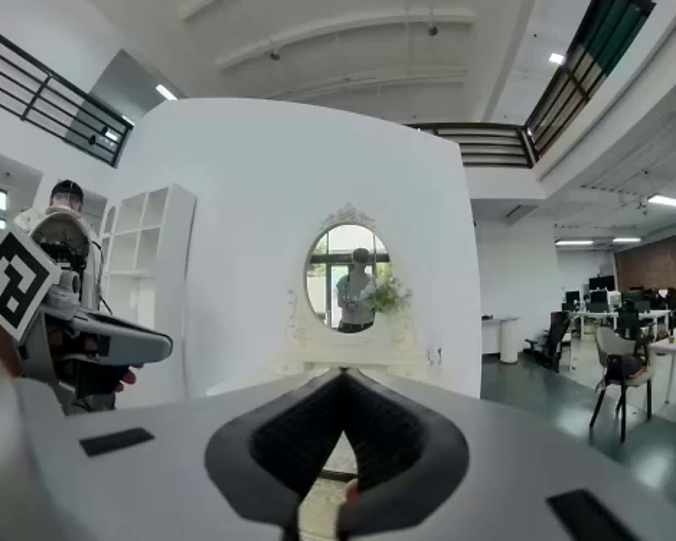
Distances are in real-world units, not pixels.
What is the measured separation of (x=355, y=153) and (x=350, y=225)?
18.28 inches

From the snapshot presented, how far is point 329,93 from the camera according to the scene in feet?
13.655

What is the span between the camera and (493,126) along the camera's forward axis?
8.356 feet

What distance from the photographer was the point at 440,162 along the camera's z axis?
43.85 inches

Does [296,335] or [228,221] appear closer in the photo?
[296,335]

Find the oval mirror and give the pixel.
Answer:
(349, 274)

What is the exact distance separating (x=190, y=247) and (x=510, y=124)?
449.7cm

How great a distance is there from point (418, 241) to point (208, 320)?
55.48 inches

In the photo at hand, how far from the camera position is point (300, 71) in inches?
144.75

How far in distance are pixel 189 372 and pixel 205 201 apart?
127.9cm

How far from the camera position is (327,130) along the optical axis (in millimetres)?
1280

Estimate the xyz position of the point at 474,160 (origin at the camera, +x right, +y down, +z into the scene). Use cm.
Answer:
(193.6, -155.1, 256.4)

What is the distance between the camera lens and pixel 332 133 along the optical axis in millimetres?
1269

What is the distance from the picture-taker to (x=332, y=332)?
3.569 feet

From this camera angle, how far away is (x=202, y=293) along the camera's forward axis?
139.2 centimetres

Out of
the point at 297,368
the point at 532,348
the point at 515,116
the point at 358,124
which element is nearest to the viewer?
the point at 297,368

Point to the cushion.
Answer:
(320, 514)

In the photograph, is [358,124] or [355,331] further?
[358,124]

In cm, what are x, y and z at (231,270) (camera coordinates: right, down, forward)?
(-68.0, 0.3, 132.5)
